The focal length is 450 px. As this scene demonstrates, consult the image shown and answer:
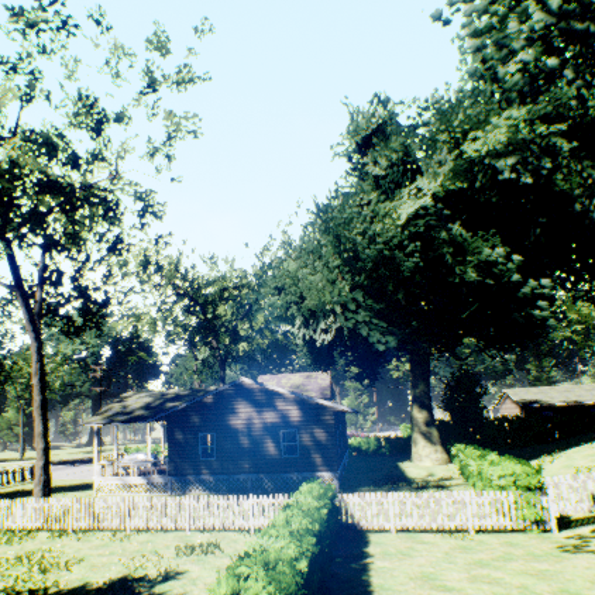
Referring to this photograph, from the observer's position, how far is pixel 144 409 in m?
28.3

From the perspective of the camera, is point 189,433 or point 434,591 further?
point 189,433

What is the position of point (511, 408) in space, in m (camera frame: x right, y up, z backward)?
(27.75, -15.01, -60.32)

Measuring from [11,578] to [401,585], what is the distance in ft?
35.0

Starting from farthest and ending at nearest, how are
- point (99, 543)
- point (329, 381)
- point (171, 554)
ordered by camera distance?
1. point (329, 381)
2. point (99, 543)
3. point (171, 554)

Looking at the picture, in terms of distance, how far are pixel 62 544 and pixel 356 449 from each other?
121 ft

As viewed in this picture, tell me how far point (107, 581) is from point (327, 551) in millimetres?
5978

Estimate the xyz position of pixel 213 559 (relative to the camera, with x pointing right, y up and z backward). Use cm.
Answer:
(-256, -798, -1261)

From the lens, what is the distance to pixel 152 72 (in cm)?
1948

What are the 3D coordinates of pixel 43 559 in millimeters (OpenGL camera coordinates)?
(-8181, -8408, -12864)

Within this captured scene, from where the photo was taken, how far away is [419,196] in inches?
1029

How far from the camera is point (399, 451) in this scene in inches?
1864

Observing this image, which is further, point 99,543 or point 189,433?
point 189,433

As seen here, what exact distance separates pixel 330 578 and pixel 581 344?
247 ft

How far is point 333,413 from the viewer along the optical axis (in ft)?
83.8

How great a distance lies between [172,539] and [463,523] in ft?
33.2

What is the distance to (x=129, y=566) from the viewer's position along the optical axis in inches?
475

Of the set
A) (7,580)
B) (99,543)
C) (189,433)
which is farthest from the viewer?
(189,433)

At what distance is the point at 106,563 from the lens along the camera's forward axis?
40.8ft

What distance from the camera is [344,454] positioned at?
34985 millimetres

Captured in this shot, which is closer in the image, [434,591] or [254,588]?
[254,588]

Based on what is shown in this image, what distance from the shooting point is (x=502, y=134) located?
24.9 metres

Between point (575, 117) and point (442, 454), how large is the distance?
21966mm
